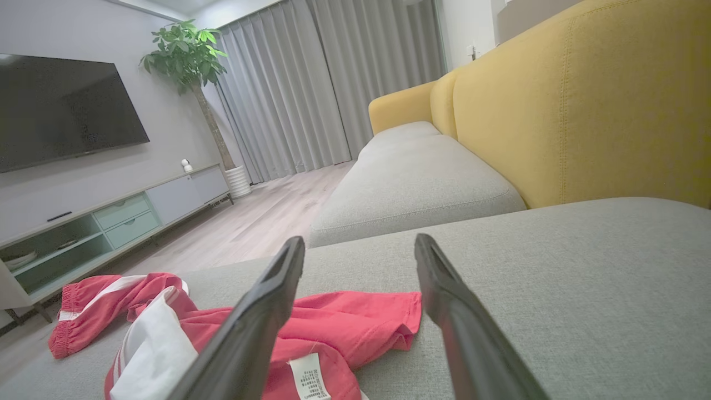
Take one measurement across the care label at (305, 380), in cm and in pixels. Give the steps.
Real span: about 2.1 cm
Endpoints: (295, 384), (321, 376)
Span in the image = sqrt((321 - 295)^2 + (384 - 376)^2) = 27 px
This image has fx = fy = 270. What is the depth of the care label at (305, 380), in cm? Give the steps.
Distance from the camera = focal length * real span / span in the image = 270 * 2.1 / 27 = 21.0 cm
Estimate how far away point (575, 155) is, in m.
0.504
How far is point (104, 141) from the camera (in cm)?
218.3
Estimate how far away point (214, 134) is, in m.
3.330
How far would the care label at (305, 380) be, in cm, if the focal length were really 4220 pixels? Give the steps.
Distance from the camera = focal length * real span / span in the image = 4220 * 2.1 / 27 = 328.2 cm
